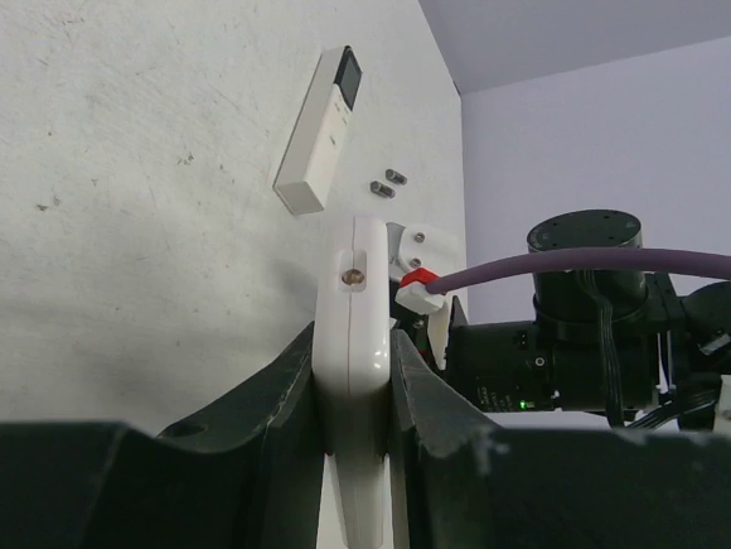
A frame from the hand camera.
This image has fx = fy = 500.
Q1. Farther one, the surface at <132, 207> or the surface at <424, 210>?
A1. The surface at <424, 210>.

Q2. I need to know which is nearer the camera, the surface at <711, 200> or the surface at <166, 299>.
A2. The surface at <166, 299>.

Q3. How far is it from the surface at <132, 207> over to the surface at <112, 379>? I need it in cm. Don't use digits.
A3. Seven centimetres.

Q4. The surface at <460, 169> farther than the surface at <161, 379> by? I need it in cm. Don't use digits.
A4. Sixty-three centimetres.

Q5. Distance of the surface at <112, 379> from the lens? I need it in cm. Don't use digits.
A5. Twenty centimetres.

Q6. Give an estimate of the distance between the surface at <424, 210> and the surface at <711, 200>. I need it in cm. Don't use digits.
A6. Forty-six centimetres.

